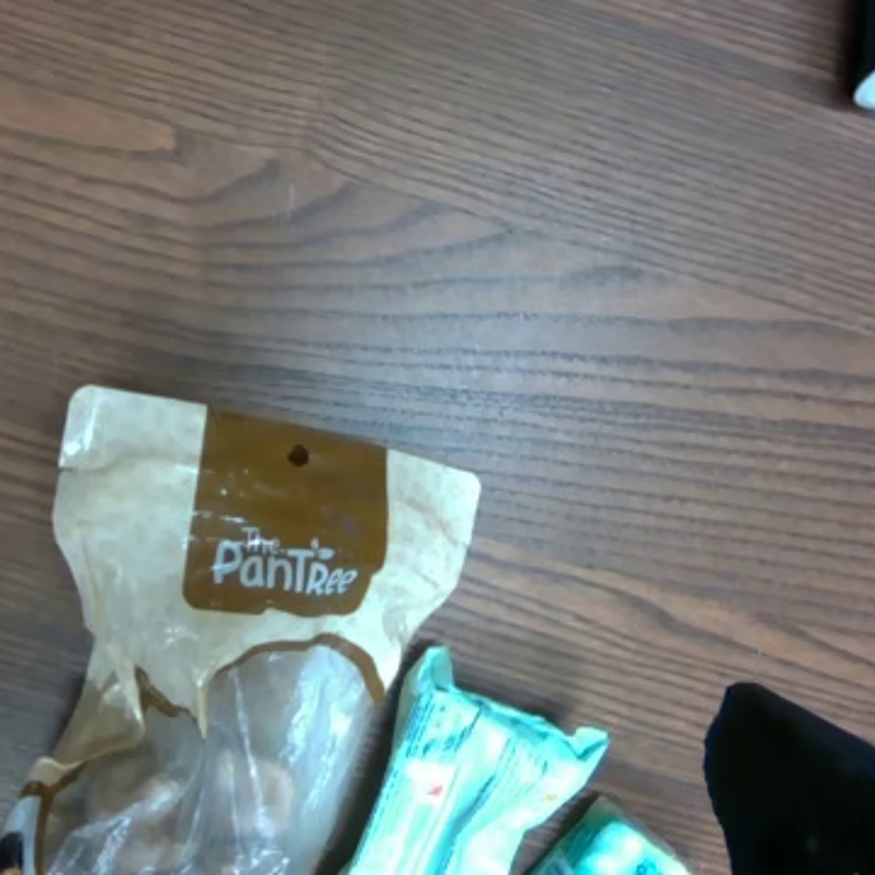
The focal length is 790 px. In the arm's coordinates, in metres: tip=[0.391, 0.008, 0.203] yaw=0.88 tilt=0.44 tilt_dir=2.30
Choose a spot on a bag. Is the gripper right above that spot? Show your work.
Bag: at (256, 548)
Going straight down, the gripper lands at: (288, 535)
Gap right in the picture ≈ -0.010 m
Gap up in the picture ≈ -0.003 m
Picture right, in the arm's axes = (cos(yaw), sin(yaw)) = (cos(0.88), sin(0.88)) = (0.637, 0.771)
Picture up, in the arm's axes = (-sin(yaw), cos(yaw)) = (-0.771, 0.637)
Move = gap right × picture right + gap up × picture up = -0.010 × (0.637, 0.771) + (-0.003) × (-0.771, 0.637) = (-0.004, -0.010) m
Target = tip + move = (0.391, 0.008) + (-0.004, -0.010) = (0.387, -0.002) m
Distance to move = √((-0.004)² + (-0.010)²) = 0.011 m
Lined up (within 0.02 m)? 0.011 < 0.02, so yes
